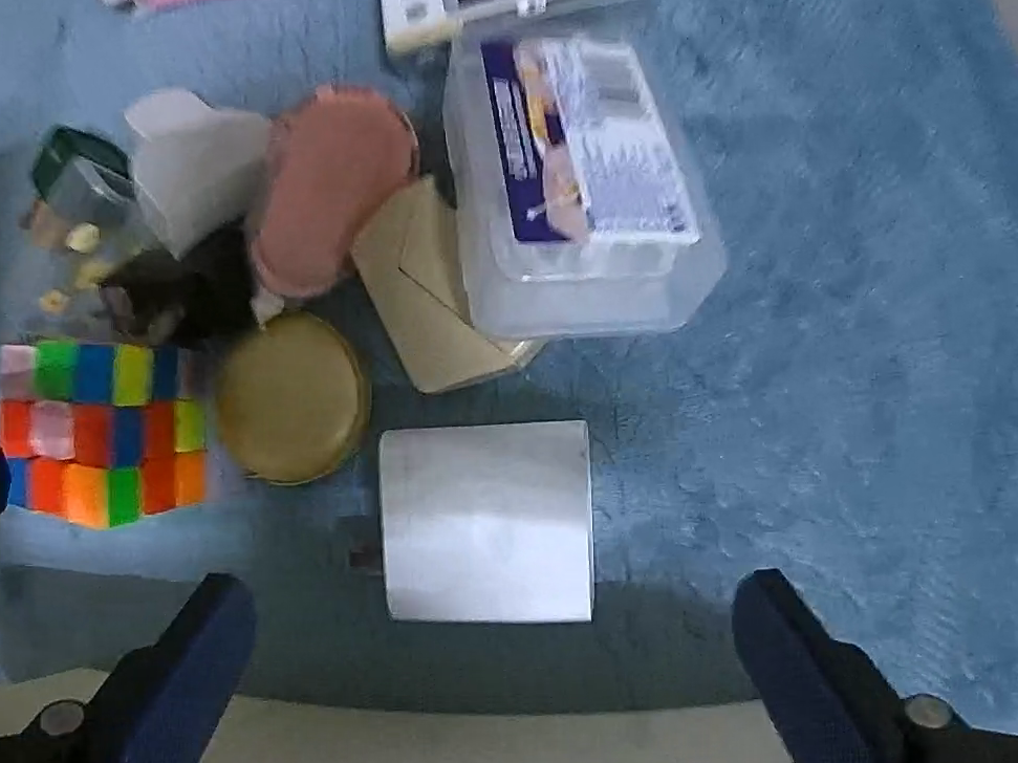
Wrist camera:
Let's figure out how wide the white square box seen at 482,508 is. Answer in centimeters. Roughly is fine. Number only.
5
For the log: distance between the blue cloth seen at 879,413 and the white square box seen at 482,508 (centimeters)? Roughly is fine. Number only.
12
